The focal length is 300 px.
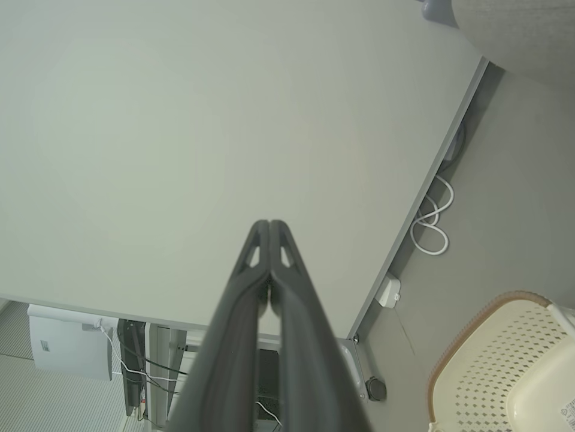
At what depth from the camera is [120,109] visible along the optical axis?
59.9 centimetres

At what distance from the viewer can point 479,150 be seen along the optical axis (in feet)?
2.244

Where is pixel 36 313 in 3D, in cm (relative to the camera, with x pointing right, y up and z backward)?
(-89.3, -34.8, -97.1)

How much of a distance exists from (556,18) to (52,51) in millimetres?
756

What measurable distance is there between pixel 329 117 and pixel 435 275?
479 millimetres

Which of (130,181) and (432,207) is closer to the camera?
(130,181)

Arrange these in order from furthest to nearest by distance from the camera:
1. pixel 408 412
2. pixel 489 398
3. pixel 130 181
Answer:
pixel 408 412, pixel 130 181, pixel 489 398

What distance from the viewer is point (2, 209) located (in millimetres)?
691

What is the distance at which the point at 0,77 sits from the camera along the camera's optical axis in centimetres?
54.1

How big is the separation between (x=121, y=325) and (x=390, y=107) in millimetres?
1071

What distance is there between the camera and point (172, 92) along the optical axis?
0.593 m

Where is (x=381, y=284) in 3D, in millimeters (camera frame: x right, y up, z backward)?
(294, -215, -940)

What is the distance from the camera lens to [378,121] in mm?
657

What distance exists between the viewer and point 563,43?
215mm

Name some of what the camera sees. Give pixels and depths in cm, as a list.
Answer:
- cream basket [483, 366]: 48.1 cm

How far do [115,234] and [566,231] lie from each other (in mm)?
949

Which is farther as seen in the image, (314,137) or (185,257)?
(185,257)

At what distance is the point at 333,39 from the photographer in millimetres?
571
